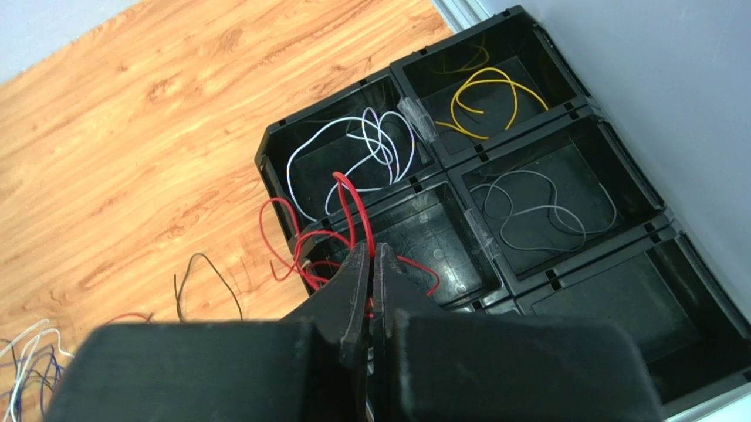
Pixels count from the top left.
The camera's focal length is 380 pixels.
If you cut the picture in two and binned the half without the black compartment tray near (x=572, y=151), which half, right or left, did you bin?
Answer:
Left
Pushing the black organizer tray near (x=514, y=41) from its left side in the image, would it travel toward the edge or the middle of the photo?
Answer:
The edge
